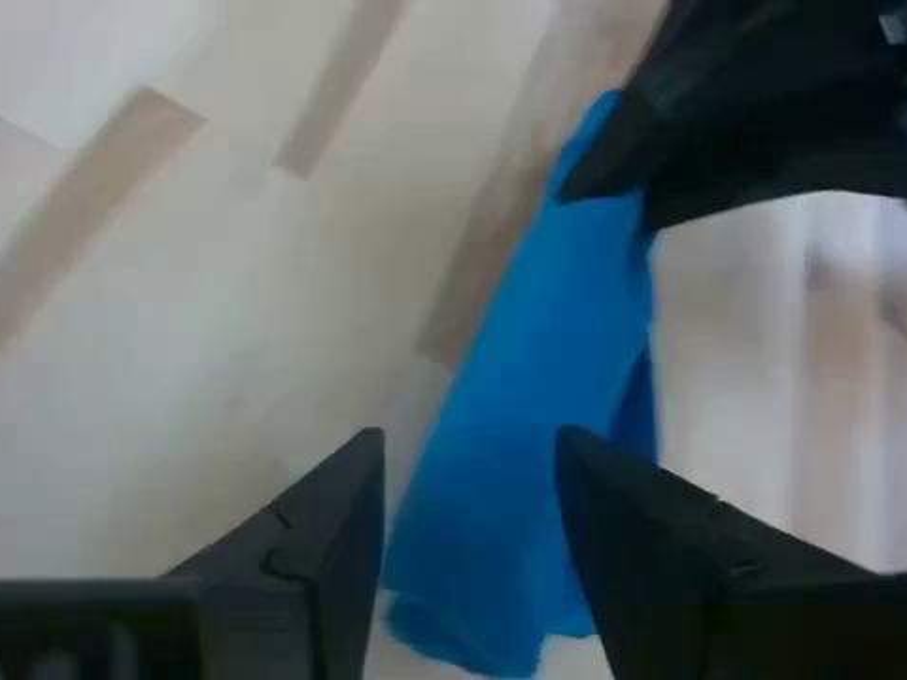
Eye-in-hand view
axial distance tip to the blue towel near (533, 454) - 21 mm
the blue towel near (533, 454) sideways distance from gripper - right by 18 mm
